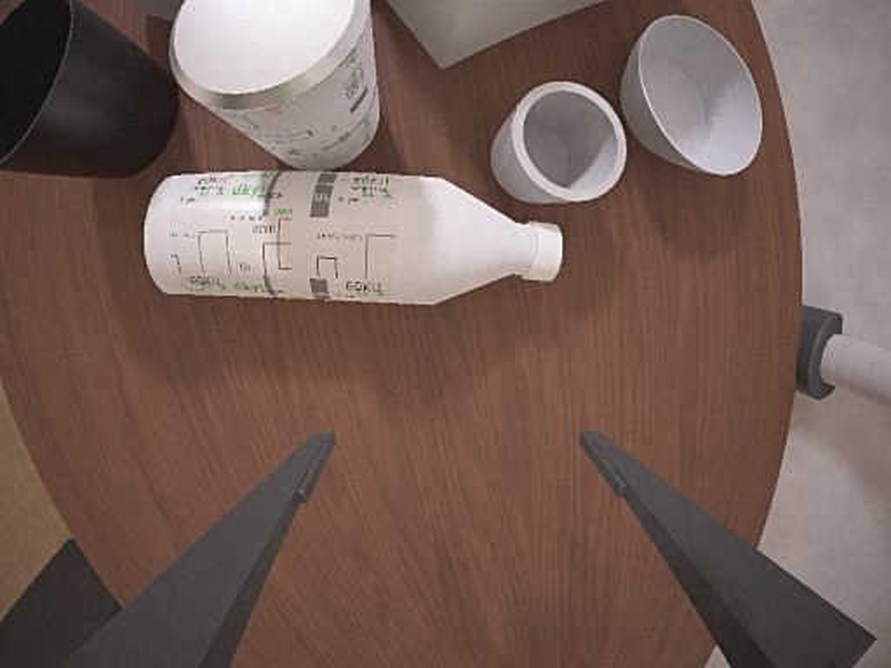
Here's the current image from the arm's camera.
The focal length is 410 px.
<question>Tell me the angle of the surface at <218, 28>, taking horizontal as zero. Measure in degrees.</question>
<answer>Around 0 degrees.</answer>
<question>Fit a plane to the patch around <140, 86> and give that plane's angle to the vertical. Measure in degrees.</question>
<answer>Around 2 degrees.</answer>
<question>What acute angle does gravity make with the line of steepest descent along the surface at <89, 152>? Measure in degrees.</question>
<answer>Around 1 degree.</answer>
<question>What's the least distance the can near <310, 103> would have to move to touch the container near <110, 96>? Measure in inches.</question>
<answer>Around 2.3 in.</answer>
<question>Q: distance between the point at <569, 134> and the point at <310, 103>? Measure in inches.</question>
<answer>Around 6.2 in.</answer>
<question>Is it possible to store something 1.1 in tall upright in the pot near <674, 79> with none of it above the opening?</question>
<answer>Yes.</answer>
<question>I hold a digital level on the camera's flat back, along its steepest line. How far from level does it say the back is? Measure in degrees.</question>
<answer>Around 15 degrees.</answer>
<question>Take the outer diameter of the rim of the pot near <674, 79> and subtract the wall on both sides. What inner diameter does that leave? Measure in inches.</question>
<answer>Around 4.0 in.</answer>
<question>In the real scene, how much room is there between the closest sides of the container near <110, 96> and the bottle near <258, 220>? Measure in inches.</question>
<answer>Around 1.5 in.</answer>
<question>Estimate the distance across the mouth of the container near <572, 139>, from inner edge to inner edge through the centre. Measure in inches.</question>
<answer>Around 1.9 in.</answer>
